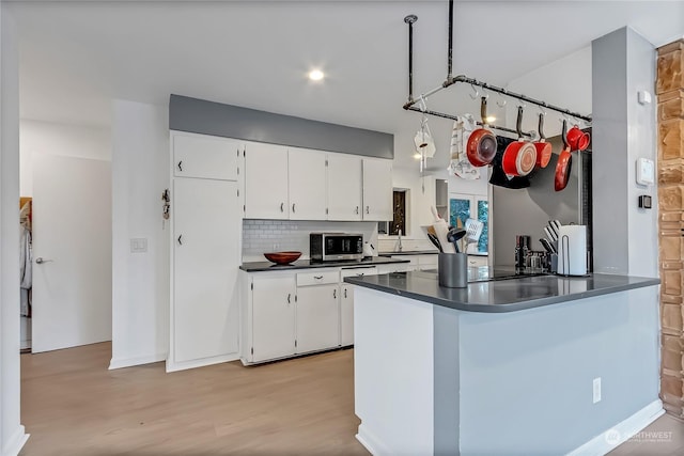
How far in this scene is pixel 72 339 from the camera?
11.8 ft

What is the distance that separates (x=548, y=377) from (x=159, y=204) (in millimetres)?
3248

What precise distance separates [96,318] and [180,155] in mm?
2143

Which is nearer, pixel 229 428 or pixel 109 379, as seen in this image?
pixel 229 428

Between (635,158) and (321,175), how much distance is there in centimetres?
258

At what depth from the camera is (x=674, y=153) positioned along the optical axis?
216 centimetres

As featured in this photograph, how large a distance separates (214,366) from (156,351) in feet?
1.99

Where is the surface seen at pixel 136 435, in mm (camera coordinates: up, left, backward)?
(-1193, 1184, -2020)

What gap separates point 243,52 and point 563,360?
2554mm

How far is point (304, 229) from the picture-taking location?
3963mm

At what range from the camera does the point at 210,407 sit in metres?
2.34

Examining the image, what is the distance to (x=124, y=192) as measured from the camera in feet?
10.3

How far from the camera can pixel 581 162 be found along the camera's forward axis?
2.25 meters

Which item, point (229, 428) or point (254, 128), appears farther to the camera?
point (254, 128)

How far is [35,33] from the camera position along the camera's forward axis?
6.84ft

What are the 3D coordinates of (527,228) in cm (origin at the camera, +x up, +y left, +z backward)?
(0, -135, -255)

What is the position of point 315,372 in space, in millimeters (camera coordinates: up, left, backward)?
(-1205, 219, -2932)

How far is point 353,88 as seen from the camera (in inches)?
114

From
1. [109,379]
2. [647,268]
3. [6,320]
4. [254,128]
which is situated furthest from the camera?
[254,128]

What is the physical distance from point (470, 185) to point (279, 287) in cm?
460

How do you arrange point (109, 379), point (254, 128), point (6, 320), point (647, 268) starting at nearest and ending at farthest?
point (6, 320), point (647, 268), point (109, 379), point (254, 128)

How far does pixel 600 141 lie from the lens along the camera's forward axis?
7.16 feet

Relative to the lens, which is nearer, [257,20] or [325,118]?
[257,20]
